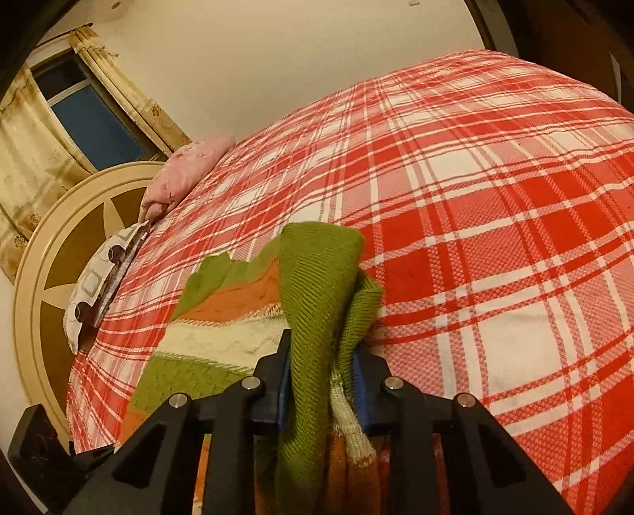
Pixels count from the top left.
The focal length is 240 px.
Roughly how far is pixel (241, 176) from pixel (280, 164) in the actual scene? They're about 14.1 cm apart.
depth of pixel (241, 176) Looks like 50.9 cm.
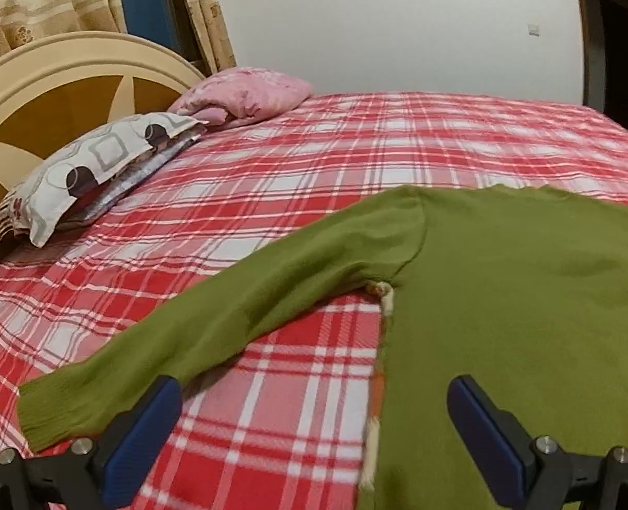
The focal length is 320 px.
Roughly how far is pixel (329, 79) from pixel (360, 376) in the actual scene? They're about 180.4 cm apart.
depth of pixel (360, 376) Looks like 18.4 cm.
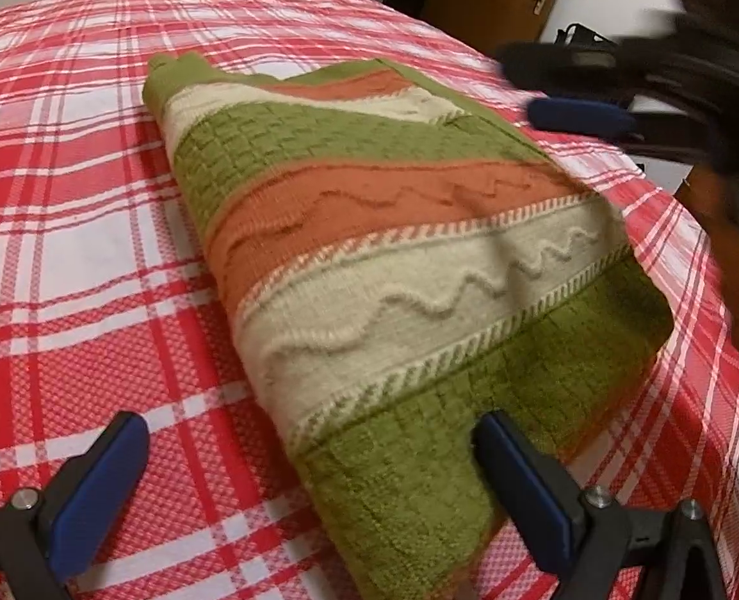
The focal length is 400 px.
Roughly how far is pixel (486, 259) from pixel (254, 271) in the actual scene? They're about 7.8 cm apart.
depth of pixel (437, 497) Looks like 9.3 cm.
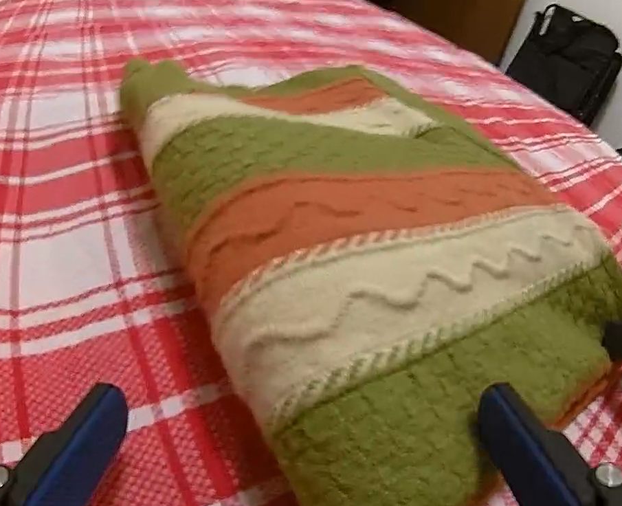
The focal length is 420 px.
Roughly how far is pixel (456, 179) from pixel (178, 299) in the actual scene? They're about 13.8 cm apart.
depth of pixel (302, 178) Looks like 15.3 cm.
